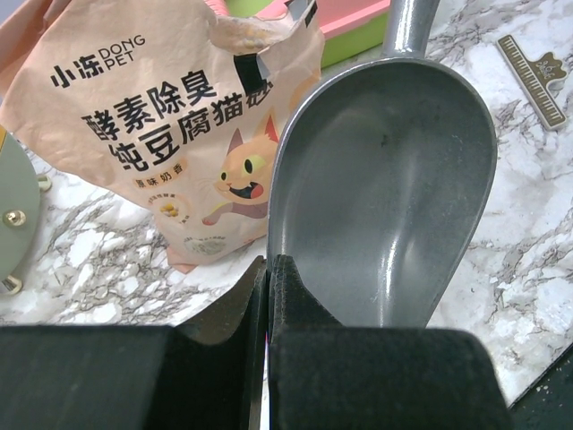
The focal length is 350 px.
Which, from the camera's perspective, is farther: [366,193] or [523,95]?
[523,95]

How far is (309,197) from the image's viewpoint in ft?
0.500

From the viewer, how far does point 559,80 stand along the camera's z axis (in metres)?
0.414

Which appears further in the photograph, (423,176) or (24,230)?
(24,230)

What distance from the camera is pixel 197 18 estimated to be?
26.1 cm

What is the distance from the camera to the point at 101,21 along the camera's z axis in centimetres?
23.6

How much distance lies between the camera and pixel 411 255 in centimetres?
16.1

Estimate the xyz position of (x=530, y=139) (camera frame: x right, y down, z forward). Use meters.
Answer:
(0.282, -0.094, 0.407)

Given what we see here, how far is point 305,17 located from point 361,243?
0.236 m

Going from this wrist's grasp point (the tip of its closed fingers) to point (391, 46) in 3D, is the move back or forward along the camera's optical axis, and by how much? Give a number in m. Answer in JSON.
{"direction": "back", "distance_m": 0.032}

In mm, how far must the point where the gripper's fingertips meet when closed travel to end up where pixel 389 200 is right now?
60

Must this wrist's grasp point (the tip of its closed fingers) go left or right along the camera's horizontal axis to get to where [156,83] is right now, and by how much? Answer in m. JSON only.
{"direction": "left", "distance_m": 0.092}

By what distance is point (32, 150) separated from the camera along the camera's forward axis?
26.2 cm

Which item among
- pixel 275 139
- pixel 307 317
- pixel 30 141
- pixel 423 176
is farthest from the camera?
pixel 275 139

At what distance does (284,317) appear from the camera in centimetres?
8.1

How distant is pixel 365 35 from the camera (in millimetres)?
458

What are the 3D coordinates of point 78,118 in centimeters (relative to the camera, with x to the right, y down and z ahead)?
(-15.3, -7.3, 25.2)

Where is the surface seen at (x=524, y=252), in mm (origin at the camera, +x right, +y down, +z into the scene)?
(245, 34, 364)

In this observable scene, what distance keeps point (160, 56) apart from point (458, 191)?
8.91 inches

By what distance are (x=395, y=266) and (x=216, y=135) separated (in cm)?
20.1

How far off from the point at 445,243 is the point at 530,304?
27.3cm

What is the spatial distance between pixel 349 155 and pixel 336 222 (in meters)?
0.031

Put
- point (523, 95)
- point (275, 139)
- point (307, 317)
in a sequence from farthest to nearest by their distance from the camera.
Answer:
point (523, 95) → point (275, 139) → point (307, 317)

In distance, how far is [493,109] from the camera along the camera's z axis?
1.415 feet

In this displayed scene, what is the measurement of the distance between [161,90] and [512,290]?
375 mm

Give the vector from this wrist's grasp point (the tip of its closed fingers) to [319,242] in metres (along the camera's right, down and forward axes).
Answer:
(0.021, -0.008, 0.012)

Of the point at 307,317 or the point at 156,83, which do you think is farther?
the point at 156,83
